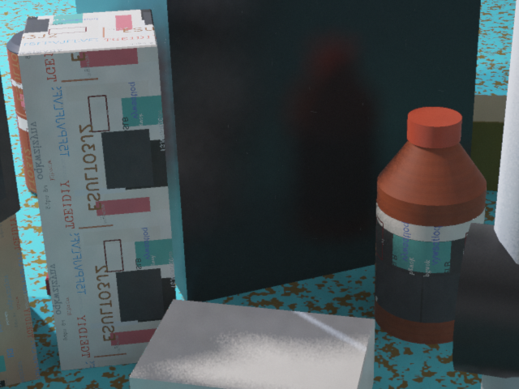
Tell me how long the box seen at (100, 180) is, end to end. Use centimeters.

20.0cm.

open gripper how much for the box seen at (100, 180) (centimeters)?

6.9cm.

the depth at the box seen at (100, 180) (centimeters)?

54.7cm.

How far from the camera would you say the bottle seen at (425, 228) is (centimeters)?

57.6cm.

